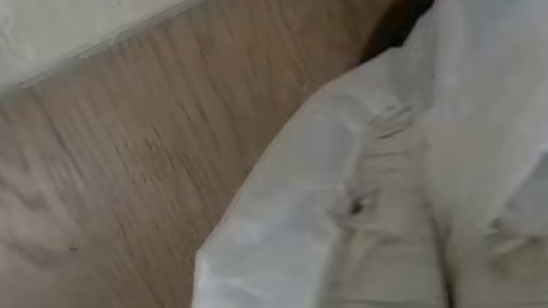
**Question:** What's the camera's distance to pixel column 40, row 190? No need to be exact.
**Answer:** 21 inches

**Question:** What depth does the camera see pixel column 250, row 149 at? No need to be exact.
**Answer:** 19 inches

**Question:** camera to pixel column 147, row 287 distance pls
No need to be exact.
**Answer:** 21 inches

